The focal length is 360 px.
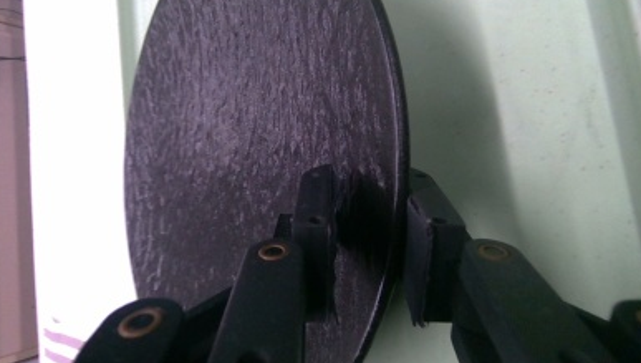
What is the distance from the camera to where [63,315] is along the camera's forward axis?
383 mm

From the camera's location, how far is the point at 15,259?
1.26 m

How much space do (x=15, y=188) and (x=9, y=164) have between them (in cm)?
8.8

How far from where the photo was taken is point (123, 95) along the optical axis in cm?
28.5

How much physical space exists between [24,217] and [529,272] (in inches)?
65.92

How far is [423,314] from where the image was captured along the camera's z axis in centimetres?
7.5

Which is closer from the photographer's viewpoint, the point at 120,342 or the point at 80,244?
the point at 120,342

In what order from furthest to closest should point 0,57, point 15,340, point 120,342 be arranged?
1. point 0,57
2. point 15,340
3. point 120,342

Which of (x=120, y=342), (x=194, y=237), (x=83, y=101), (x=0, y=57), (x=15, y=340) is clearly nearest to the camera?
(x=120, y=342)

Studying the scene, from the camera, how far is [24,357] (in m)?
1.21

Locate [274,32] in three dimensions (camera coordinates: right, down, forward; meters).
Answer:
(-0.016, -0.050, 0.121)

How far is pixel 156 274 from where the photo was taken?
0.607ft

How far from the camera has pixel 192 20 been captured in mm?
170

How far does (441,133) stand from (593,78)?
4.2cm

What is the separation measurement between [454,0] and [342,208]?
0.255 ft

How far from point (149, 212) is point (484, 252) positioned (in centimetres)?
17.7

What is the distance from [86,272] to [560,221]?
0.38m

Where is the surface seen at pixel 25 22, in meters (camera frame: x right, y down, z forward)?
(-0.405, -0.219, 0.495)

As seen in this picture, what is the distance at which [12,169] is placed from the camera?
4.325 ft

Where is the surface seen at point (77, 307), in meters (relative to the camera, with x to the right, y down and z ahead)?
(-0.239, 0.124, 0.357)

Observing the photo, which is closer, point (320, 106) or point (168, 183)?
point (320, 106)

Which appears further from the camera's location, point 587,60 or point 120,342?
point 587,60

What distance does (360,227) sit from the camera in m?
0.09
